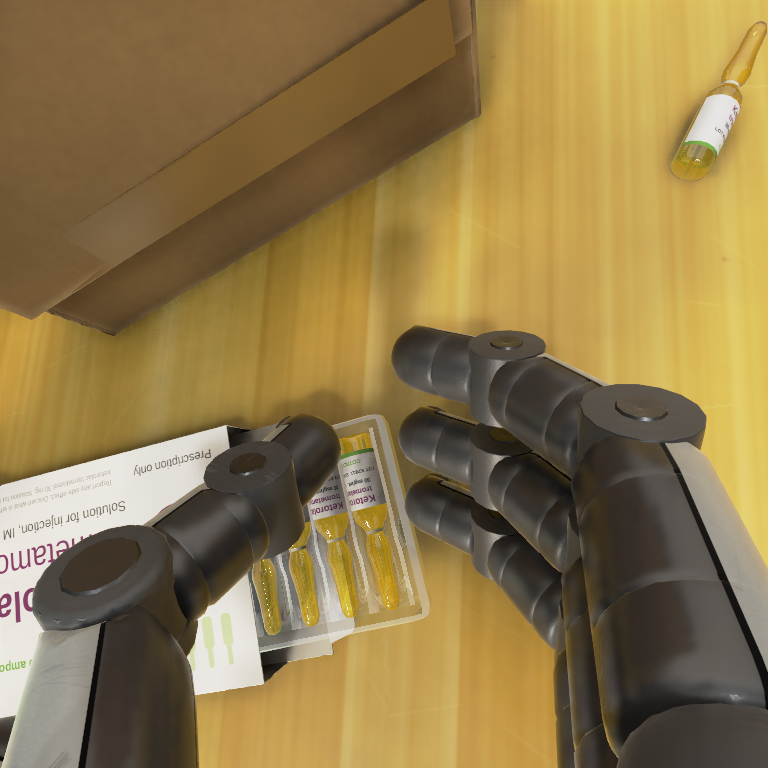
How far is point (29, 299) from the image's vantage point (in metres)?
0.144

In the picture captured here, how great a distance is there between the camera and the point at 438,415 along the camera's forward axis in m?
0.127

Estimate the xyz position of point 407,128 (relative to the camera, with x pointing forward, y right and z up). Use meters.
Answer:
(0.164, 0.008, 0.084)

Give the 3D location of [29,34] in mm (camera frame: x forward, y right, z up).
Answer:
(91, -65, 64)

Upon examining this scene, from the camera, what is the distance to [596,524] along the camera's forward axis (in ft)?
0.201

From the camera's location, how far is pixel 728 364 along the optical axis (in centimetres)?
14.3

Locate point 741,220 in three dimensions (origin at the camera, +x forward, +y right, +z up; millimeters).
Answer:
(149, 107, 49)

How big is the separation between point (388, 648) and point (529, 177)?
0.157 metres

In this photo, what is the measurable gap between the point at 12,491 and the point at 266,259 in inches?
4.70

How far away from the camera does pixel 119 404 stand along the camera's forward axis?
18.7cm

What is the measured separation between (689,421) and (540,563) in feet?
0.170

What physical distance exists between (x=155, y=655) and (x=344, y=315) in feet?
0.395

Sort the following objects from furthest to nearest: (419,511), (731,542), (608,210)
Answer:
(608,210)
(419,511)
(731,542)

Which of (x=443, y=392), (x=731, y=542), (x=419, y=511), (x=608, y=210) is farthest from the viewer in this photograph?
(x=608, y=210)

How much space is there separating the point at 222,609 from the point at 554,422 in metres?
0.116

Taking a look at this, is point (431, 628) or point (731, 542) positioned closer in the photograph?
point (731, 542)

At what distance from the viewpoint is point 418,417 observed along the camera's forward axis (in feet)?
0.418

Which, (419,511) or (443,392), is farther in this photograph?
(419,511)

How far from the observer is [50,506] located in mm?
167

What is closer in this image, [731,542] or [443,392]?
[731,542]

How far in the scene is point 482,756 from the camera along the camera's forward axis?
0.140 metres

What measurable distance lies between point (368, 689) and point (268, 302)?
0.131 m

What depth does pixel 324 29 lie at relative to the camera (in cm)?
11.4
